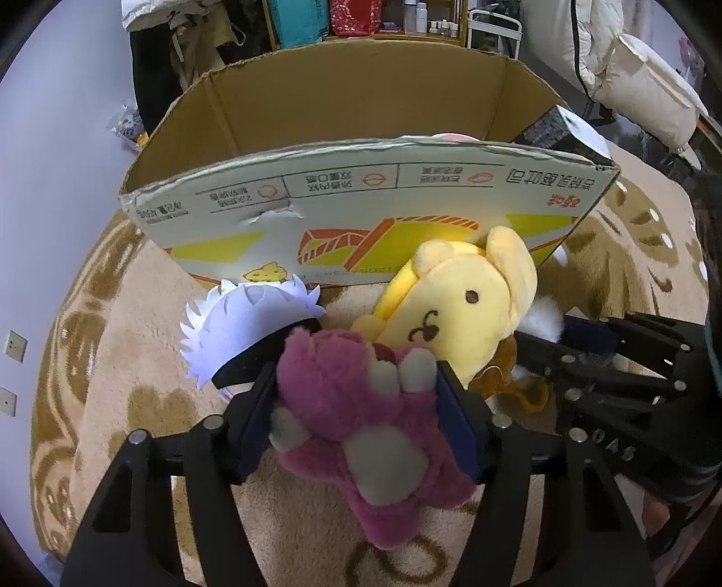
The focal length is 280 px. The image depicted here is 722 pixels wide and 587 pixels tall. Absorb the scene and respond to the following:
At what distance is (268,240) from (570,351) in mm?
157

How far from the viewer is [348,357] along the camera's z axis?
0.098 meters

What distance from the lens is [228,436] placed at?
68 mm

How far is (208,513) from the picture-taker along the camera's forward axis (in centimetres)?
4.0

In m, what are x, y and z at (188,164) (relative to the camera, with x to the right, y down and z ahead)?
(-0.109, -0.084, 0.142)

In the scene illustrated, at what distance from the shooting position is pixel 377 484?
0.300 ft

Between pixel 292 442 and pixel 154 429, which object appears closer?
pixel 292 442

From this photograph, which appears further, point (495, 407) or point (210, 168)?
point (495, 407)

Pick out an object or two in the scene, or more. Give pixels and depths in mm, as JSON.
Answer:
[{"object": "yellow plush dog", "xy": [460, 307], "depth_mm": 114}, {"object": "open cardboard box", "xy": [361, 199], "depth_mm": 106}, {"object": "pink plush bear", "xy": [361, 420], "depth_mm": 95}, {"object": "white-spiky-haired plush doll", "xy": [253, 325], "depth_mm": 124}, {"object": "black-and-white box", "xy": [564, 131], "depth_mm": 73}]

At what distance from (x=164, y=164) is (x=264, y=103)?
0.107 metres

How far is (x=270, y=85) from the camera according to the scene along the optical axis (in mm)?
163

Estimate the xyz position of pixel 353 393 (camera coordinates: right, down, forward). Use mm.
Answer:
(-1, 35, 95)

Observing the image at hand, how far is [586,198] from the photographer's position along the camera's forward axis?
4.07 inches

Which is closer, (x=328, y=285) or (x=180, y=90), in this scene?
(x=328, y=285)

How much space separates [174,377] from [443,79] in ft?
0.991

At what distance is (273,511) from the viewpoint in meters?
0.118

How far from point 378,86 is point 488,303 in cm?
18.3

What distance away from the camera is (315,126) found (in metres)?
0.207
